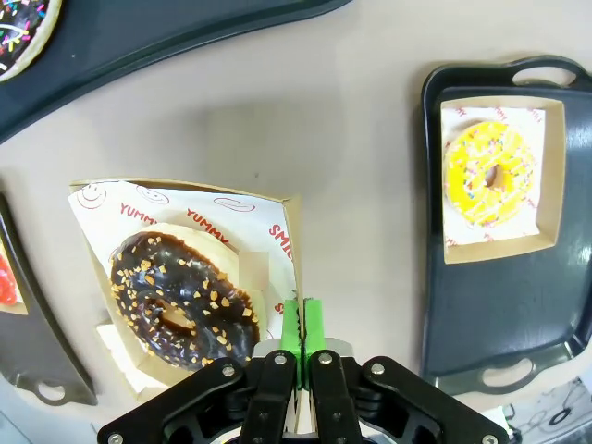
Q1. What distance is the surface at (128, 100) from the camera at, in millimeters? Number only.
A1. 268

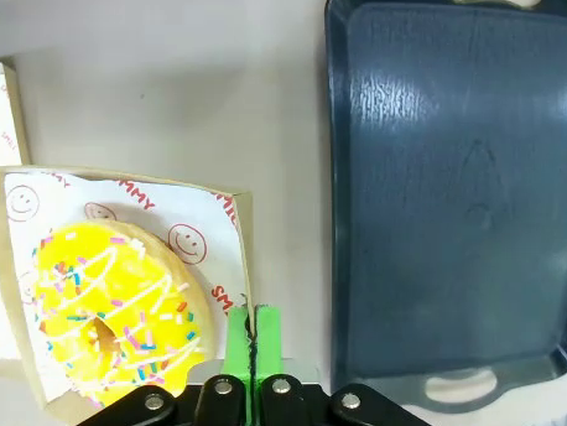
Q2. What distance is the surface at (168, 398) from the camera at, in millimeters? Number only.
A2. 100

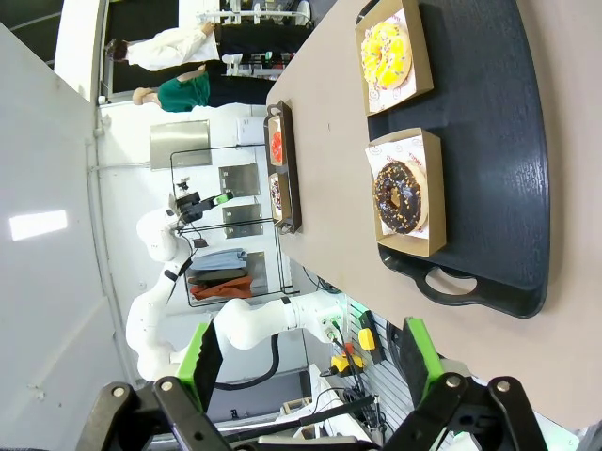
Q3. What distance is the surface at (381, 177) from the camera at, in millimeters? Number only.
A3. 433

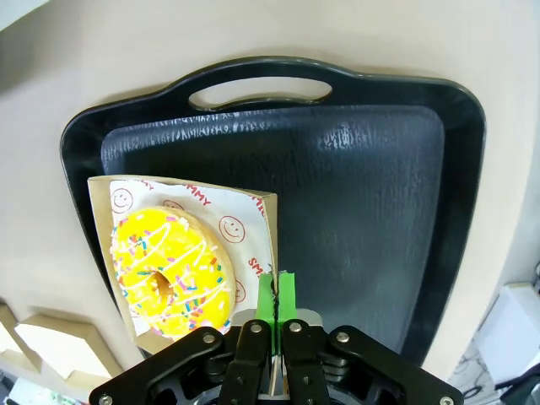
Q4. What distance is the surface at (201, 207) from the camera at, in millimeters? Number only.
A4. 155

